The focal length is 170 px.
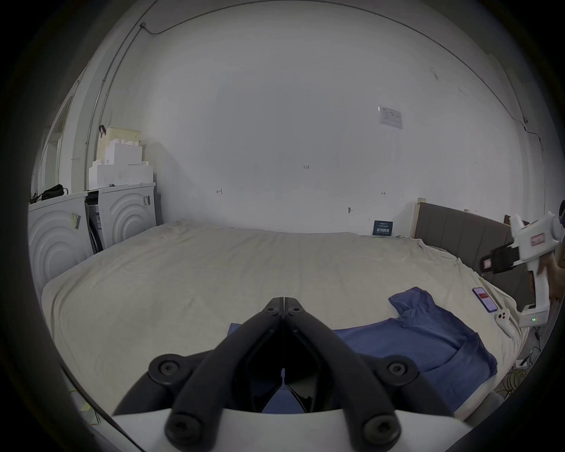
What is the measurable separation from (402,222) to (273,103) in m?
1.37

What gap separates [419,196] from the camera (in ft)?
3.52

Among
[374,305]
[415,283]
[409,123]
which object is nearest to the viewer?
[374,305]

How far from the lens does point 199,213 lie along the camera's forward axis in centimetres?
125.1

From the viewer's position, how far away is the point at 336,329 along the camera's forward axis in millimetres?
345

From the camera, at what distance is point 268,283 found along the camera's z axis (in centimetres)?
52.4

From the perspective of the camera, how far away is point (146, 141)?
3.708 feet

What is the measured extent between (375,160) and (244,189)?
3.276ft

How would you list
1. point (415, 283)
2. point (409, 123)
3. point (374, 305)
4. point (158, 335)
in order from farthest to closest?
point (409, 123)
point (415, 283)
point (374, 305)
point (158, 335)

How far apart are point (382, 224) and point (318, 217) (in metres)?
0.53

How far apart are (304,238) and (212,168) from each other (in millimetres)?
867

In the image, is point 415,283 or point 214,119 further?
point 214,119

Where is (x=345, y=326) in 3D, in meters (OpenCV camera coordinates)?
(0.157, 0.250, 0.352)

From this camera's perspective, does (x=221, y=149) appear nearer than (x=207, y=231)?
No

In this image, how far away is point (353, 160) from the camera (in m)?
1.07

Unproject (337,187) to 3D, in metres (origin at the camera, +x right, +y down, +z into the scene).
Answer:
(0.391, -0.277, 1.128)

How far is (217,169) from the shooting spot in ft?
3.81

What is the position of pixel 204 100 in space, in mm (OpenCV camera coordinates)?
(-649, -1047, 1022)

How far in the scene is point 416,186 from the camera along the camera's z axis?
1058 millimetres

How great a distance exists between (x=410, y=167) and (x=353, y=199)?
1.951 feet

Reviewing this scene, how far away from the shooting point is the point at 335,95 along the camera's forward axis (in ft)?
3.14

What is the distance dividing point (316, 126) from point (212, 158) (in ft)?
2.66
